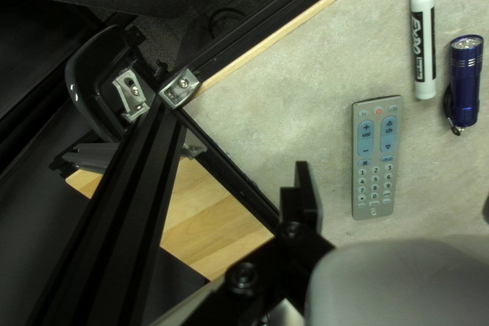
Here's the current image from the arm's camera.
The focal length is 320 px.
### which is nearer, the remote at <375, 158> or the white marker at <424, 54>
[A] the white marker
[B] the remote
A

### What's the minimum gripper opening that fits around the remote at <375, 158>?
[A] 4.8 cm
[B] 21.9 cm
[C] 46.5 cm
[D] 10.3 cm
A

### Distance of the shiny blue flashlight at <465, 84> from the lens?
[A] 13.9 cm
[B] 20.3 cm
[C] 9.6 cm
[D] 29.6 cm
D

